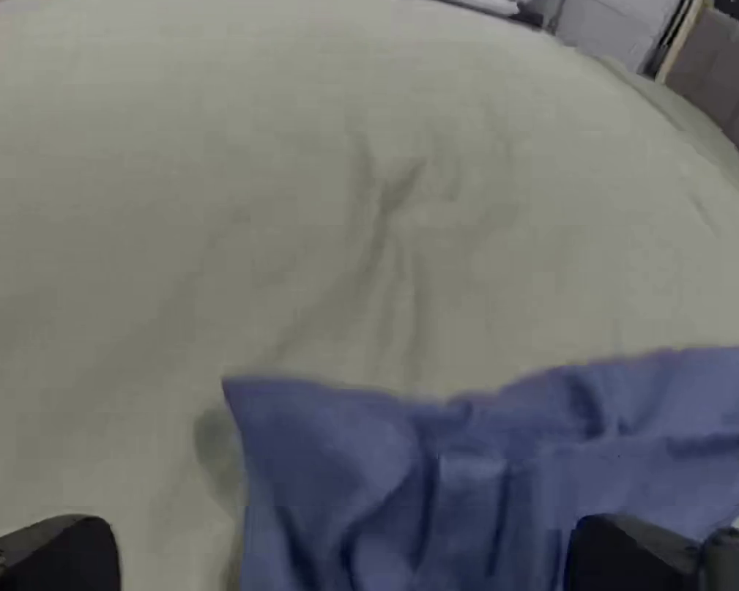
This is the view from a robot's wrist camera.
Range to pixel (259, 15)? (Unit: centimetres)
I'd say 51.4 centimetres.

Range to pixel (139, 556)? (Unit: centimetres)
The camera is 11.1 centimetres from pixel (139, 556).

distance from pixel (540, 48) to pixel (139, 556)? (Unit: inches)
Roughly 40.1 inches.

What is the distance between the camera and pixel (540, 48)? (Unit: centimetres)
The camera is 76.6 centimetres from pixel (540, 48).

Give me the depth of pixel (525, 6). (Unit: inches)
Its depth is about 82.5 inches.

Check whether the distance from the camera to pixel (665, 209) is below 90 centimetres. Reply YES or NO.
YES

